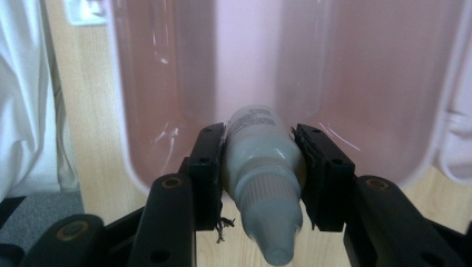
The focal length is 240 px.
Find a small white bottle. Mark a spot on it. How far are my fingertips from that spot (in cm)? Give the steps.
Where the fingertips would meet: pixel (254, 147), depth ≈ 11.2 cm
Small white bottle: pixel (264, 169), depth ≈ 7.3 cm
Forward = object depth − fingertip depth = 7.3 − 11.2 = -3.9 cm
Right of the fingertips ≈ 0.0 cm
Down from the fingertips ≈ 0.4 cm
Straight-line distance = √(forward² + right² + down²) = √((-3.9)² + 0.0² + 0.4²) = 3.9 cm
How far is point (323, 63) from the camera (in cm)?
23.2
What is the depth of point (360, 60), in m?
0.231
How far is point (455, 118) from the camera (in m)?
0.263
